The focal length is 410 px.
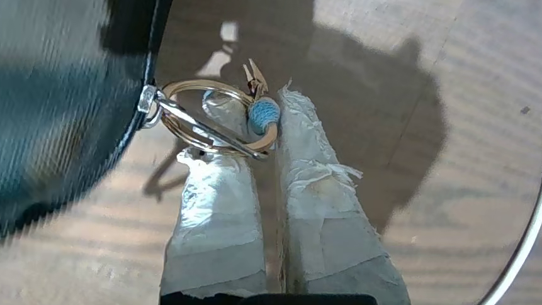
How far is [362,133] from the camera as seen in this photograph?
309mm

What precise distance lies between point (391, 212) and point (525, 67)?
14.7cm

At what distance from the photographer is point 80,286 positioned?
1.037 feet

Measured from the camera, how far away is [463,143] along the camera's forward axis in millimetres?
335

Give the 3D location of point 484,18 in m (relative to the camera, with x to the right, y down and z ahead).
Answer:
(0.146, -0.093, 0.291)

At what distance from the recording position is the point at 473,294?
416 millimetres

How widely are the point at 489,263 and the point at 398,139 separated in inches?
6.76

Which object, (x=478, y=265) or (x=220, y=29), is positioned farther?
(x=478, y=265)

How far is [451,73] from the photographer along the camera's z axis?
30.5 cm

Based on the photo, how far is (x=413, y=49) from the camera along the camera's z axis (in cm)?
28.9

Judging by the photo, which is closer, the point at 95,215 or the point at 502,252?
the point at 95,215

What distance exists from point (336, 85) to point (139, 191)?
0.159 metres

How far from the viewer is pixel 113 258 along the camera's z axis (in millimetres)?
310

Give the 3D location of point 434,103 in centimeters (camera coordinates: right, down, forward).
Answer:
(11.9, -3.7, 31.2)

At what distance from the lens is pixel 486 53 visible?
30.4 cm

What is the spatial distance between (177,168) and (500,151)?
0.256m

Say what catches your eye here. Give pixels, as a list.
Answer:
- metal zipper pull ring [190, 84]
- blue bead [264, 114]
